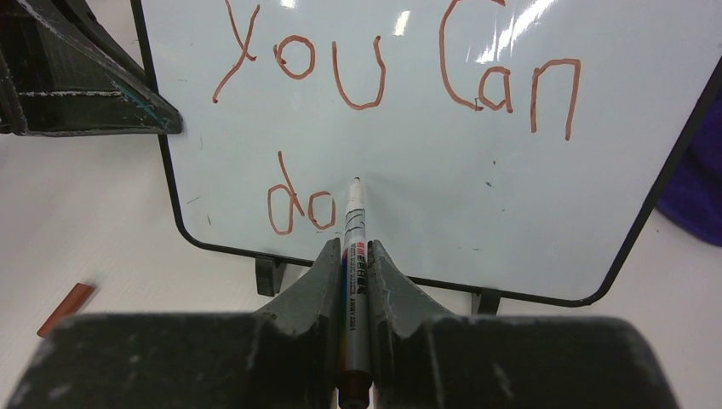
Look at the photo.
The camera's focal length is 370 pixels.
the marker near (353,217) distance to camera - 17.4 centimeters
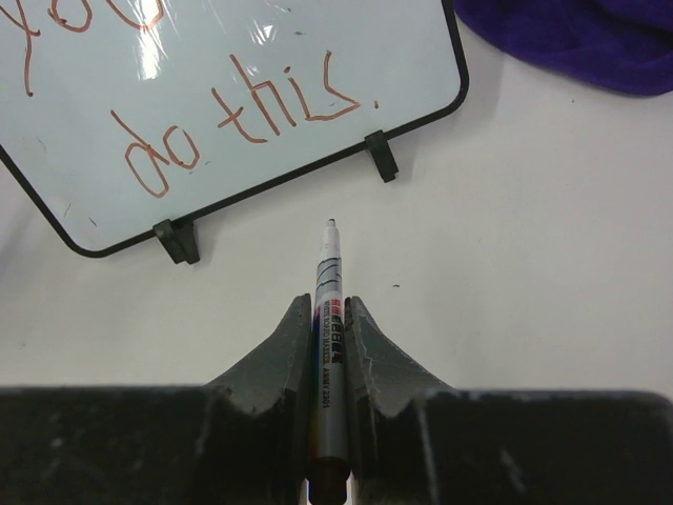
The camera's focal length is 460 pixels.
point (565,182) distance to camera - 29.4 centimeters
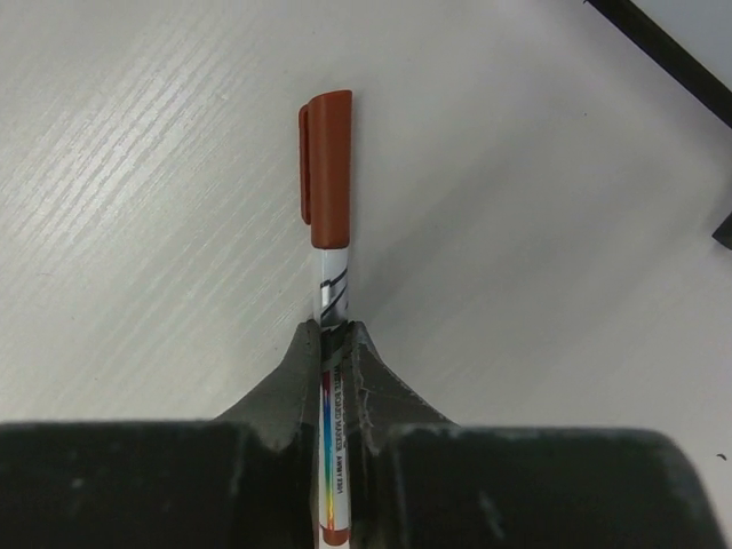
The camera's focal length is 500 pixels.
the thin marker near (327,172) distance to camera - 13.3 centimeters
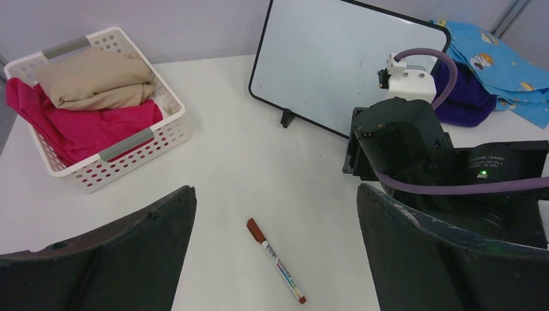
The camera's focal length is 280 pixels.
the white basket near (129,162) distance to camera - 45.7 centimeters
